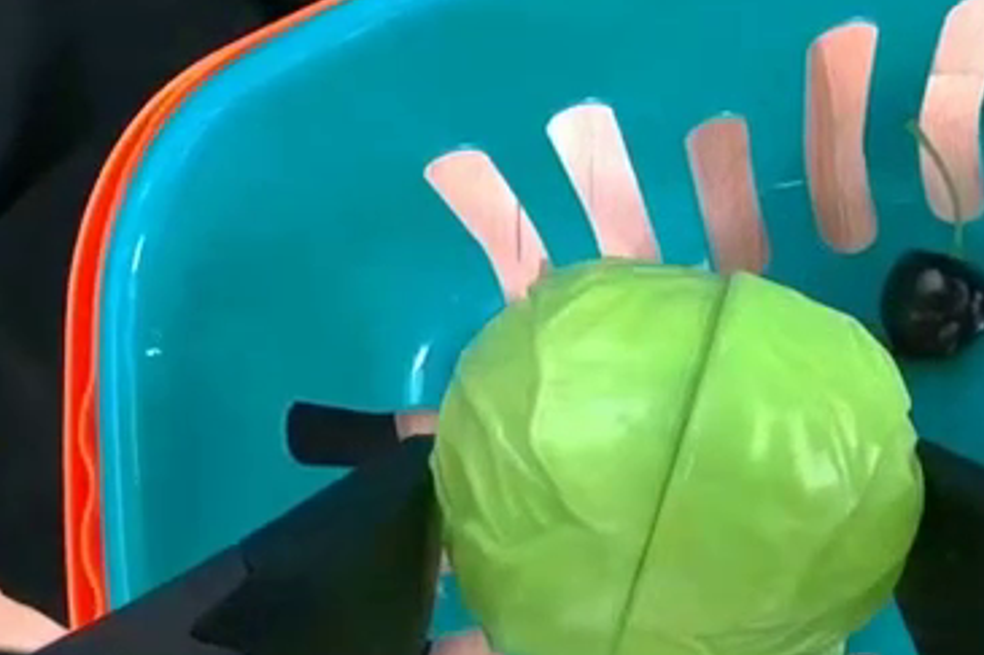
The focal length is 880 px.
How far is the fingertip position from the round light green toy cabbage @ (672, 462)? Looks like 29 millimetres.
